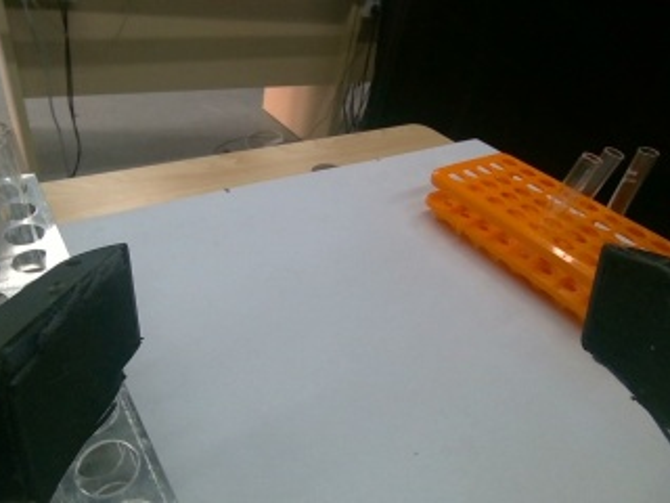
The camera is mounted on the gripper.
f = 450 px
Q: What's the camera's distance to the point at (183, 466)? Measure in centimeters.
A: 22 centimeters.
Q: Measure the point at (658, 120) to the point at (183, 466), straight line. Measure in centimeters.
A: 117 centimeters.
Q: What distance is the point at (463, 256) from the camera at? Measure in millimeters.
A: 417 millimeters.
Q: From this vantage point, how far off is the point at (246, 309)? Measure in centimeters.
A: 31 centimeters.
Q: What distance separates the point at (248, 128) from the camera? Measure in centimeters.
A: 217 centimeters.
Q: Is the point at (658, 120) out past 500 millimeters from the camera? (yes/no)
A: Yes.
